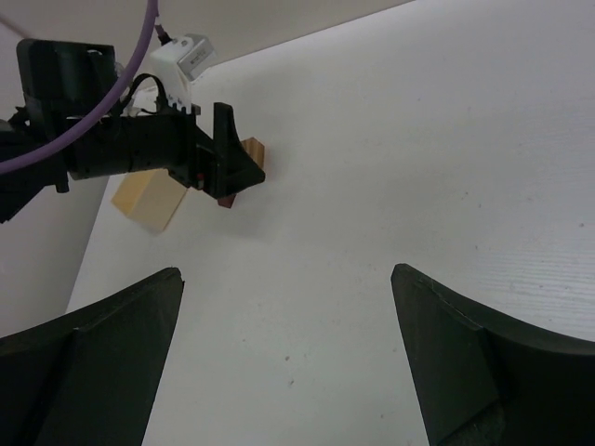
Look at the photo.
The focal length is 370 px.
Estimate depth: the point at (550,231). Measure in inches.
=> 12.9 inches
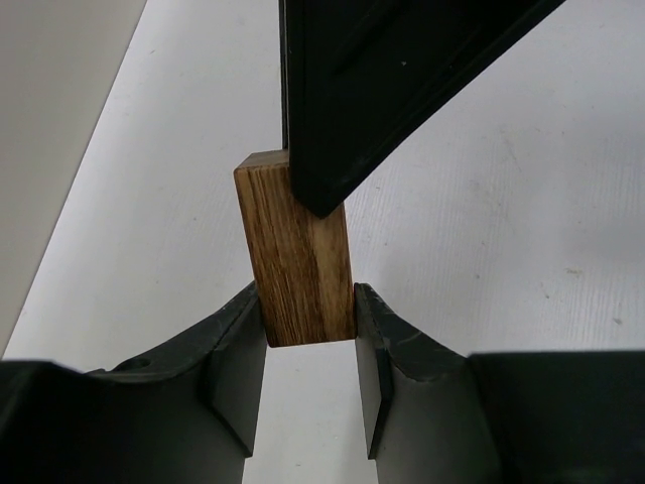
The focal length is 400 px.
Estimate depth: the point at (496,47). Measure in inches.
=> 3.4 inches
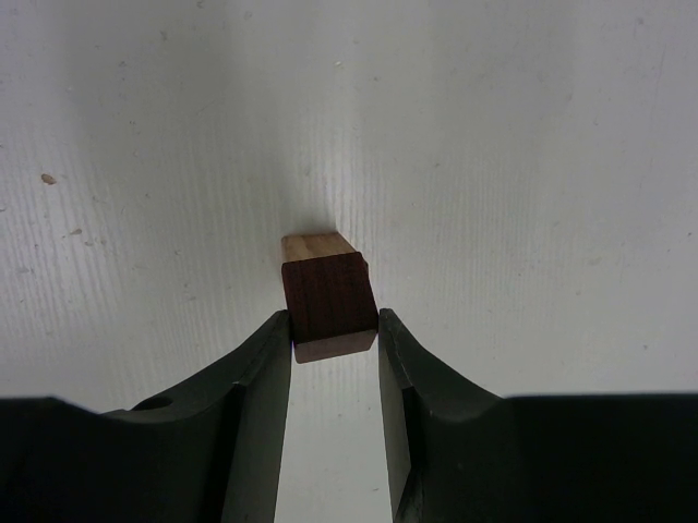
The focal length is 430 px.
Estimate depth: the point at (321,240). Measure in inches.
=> 8.0 inches
